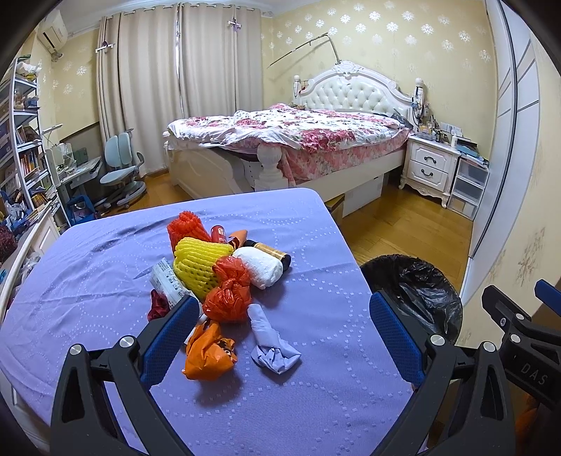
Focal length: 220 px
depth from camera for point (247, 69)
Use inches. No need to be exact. Approximately 101 inches.
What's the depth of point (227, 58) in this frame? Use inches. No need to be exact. About 89 inches.
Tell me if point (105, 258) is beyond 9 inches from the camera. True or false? true
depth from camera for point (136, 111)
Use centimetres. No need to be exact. 189 centimetres from the camera.
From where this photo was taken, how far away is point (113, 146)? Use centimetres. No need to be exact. Depth: 170 centimetres.
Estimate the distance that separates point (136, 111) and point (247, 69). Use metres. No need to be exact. About 1.76 metres.
